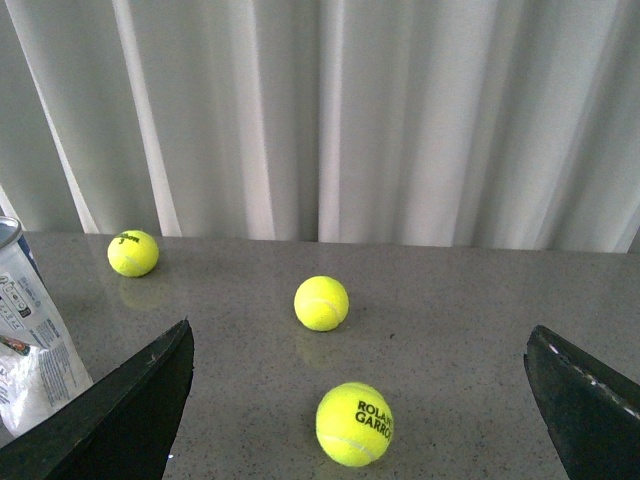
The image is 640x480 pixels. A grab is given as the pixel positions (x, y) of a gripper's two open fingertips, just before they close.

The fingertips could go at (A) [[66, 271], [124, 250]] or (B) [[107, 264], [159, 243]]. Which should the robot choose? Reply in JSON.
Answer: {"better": "B", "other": "finger_hits_object"}

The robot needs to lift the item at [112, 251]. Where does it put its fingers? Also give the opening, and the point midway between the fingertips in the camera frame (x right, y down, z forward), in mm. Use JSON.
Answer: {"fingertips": [[105, 258], [160, 251]], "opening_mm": 78, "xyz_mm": [-282, 15, 600]}

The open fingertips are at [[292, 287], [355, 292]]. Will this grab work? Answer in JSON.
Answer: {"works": false, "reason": "slips"}

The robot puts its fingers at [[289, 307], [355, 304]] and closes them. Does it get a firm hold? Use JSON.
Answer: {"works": true}

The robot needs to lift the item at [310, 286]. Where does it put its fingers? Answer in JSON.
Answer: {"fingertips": [[288, 304], [355, 307]]}

